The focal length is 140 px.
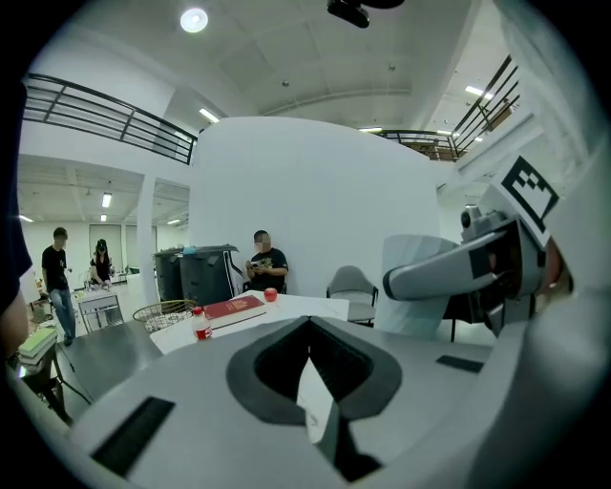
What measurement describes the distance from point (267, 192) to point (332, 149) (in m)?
0.990

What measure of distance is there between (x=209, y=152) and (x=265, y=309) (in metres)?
3.052

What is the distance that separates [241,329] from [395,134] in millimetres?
4504

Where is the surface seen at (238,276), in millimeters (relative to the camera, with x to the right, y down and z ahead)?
(-836, 389, 1669)

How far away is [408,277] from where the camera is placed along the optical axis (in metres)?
0.081

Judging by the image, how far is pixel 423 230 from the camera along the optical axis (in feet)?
4.326

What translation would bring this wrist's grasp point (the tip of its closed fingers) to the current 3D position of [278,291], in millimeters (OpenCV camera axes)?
(-306, 454, 1399)

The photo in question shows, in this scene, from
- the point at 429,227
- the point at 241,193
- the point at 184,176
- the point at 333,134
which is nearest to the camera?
the point at 429,227

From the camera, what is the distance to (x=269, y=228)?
1.811m

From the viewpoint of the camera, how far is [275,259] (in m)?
1.621

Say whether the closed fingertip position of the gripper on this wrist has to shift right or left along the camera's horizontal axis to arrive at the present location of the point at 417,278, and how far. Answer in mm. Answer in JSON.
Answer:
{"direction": "right", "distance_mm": 63}

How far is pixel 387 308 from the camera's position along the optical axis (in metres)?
0.107

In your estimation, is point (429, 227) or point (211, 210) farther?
point (211, 210)

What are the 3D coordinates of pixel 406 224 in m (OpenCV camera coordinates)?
(1.089, -0.220, 1.372)

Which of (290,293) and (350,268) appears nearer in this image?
(350,268)

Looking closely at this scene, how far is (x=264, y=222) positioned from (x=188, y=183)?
2.124 m

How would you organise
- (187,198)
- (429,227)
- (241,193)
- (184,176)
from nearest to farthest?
(429,227) < (241,193) < (184,176) < (187,198)

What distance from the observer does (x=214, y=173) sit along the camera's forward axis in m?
2.110

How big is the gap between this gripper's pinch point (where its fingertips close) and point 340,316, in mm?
590

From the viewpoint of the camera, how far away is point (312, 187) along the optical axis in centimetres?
164.4

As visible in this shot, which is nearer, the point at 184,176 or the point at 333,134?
the point at 333,134

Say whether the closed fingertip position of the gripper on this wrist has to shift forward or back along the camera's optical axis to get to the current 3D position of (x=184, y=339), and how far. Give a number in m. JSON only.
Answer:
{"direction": "forward", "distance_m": 0.279}

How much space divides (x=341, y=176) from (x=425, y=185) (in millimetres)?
984

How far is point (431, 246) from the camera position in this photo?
9.0 centimetres

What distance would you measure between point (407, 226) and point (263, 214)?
1.723 m

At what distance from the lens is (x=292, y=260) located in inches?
68.25

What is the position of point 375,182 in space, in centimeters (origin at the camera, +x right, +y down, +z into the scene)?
(78.1, -69.8, 144.7)
